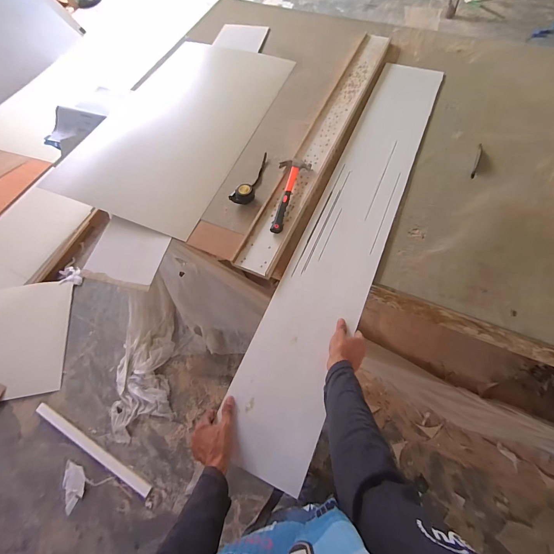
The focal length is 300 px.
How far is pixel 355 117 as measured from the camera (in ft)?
3.319

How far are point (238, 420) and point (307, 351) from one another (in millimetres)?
207

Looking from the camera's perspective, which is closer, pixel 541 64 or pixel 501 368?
pixel 541 64

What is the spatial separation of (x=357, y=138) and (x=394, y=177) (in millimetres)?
197

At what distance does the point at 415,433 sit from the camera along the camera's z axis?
126.0 cm

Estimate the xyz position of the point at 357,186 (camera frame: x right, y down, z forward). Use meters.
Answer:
(0.237, -0.268, 0.890)

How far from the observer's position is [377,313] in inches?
50.21

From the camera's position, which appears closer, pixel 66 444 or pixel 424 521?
pixel 424 521

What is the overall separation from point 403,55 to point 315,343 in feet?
3.812

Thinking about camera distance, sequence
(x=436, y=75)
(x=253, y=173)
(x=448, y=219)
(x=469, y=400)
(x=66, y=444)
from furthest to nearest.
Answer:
(x=66, y=444) > (x=469, y=400) > (x=436, y=75) > (x=253, y=173) > (x=448, y=219)

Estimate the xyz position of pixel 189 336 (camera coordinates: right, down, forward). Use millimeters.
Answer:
(-433, 290, 1523)

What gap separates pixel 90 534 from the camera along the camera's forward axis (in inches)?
48.50

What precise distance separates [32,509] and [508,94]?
7.732 feet

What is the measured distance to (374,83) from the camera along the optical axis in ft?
3.514

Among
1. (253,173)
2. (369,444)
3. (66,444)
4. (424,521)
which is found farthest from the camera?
(66,444)

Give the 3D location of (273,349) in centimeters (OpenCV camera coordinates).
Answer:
(-0.8, 16.8, 71.9)

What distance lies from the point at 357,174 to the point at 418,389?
947 mm

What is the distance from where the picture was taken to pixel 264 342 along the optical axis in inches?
28.54

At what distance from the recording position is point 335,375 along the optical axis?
0.593 metres

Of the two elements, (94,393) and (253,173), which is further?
(94,393)

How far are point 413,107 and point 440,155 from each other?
0.228 m

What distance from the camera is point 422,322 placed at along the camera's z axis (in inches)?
48.48

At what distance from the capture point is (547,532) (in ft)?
3.512
